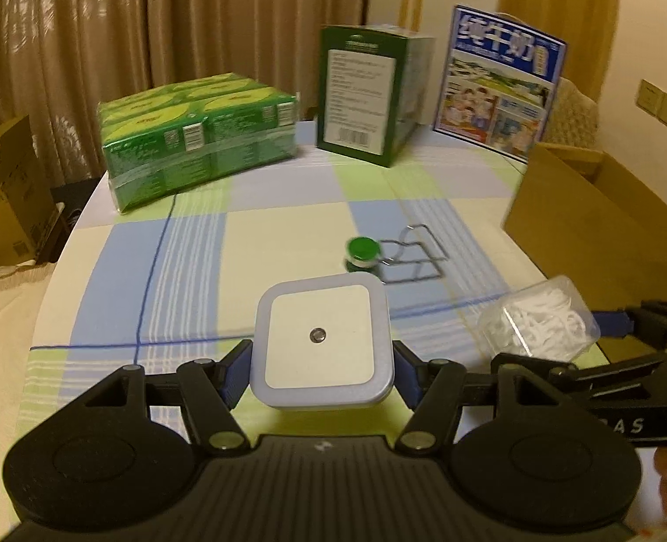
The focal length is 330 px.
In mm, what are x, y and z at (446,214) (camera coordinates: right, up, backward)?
(146, 73, -401)

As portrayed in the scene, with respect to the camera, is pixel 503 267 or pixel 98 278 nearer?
pixel 98 278

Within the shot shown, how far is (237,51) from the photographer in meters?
1.062

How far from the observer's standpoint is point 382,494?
0.152 ft

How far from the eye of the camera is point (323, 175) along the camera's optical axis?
0.437 metres

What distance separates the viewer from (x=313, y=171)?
442 millimetres

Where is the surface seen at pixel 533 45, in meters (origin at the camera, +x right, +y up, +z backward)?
(0.369, 0.406, -0.403)

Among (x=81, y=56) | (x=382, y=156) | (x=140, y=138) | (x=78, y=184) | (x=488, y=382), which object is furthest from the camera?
(x=78, y=184)

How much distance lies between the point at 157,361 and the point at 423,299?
0.238 m

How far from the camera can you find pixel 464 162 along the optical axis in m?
0.524

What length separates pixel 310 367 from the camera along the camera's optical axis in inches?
5.11

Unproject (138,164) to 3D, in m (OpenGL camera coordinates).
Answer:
(-0.226, 0.123, -0.317)

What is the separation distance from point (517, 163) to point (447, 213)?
30.9 centimetres

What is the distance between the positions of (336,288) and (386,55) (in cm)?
36.2

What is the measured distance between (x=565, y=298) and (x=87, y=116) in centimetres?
164.7

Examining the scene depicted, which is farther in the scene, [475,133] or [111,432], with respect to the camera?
[475,133]

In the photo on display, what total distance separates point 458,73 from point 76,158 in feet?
5.130

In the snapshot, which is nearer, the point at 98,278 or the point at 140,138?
the point at 98,278

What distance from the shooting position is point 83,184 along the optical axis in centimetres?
115.0

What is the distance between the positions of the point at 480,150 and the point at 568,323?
0.510 meters

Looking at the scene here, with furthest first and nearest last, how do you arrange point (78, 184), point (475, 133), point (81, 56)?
point (78, 184)
point (81, 56)
point (475, 133)

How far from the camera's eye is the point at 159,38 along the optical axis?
856 mm

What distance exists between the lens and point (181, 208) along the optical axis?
36.1 cm
